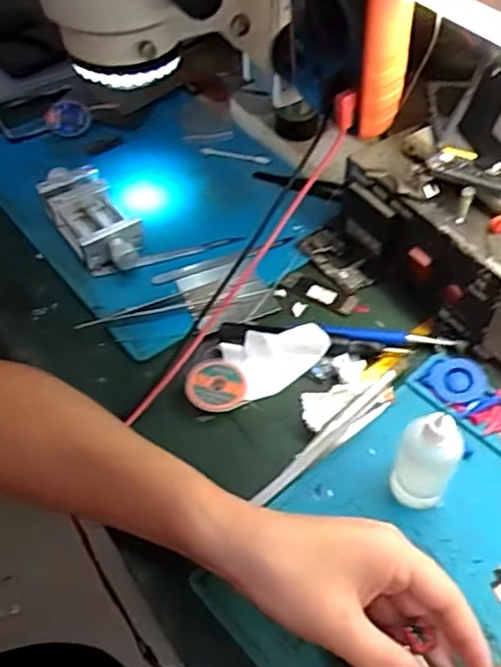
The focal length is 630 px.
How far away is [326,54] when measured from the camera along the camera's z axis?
42.4 centimetres

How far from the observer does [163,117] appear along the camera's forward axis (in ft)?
2.25

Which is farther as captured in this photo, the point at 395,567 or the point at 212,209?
the point at 212,209

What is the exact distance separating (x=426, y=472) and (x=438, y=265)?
0.17 meters

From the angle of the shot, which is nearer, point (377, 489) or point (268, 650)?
point (268, 650)

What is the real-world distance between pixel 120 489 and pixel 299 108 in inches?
16.21

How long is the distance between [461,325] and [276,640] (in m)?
0.26

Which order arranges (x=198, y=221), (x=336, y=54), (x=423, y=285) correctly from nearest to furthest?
(x=336, y=54), (x=423, y=285), (x=198, y=221)

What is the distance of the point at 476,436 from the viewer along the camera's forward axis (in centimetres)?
43.4

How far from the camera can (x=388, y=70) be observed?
39.3 centimetres

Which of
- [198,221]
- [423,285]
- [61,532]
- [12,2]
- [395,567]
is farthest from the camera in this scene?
[61,532]

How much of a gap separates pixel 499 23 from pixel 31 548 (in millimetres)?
1077

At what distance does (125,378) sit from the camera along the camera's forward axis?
481 millimetres

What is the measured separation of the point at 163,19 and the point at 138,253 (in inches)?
7.36

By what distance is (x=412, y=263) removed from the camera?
0.49m

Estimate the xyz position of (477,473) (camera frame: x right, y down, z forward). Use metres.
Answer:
(0.151, 0.093, 0.419)

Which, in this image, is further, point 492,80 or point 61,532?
point 61,532

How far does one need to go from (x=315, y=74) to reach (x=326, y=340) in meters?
0.19

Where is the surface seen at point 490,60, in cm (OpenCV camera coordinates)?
(20.3, -23.0, 53.3)

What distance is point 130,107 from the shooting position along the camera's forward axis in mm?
694

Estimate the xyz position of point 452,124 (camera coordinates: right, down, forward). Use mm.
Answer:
(154, -160, 481)

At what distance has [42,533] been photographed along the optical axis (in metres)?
1.11

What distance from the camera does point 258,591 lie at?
319 mm
